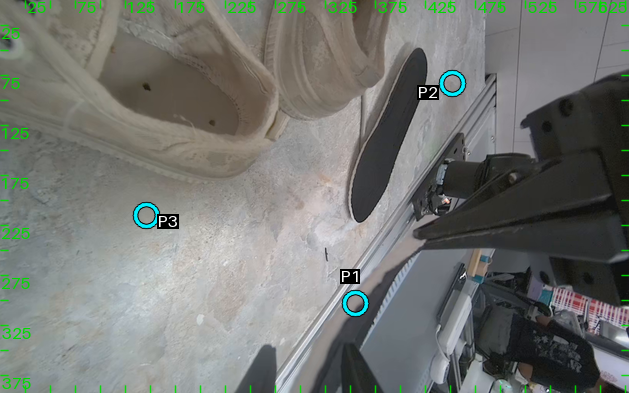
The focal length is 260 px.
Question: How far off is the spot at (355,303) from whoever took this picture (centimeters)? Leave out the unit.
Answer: 10.1

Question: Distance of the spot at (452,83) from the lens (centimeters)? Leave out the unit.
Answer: 47.3

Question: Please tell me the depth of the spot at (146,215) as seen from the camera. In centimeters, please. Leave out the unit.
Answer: 17.4

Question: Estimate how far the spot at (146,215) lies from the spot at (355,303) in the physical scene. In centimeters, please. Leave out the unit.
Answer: 15.3

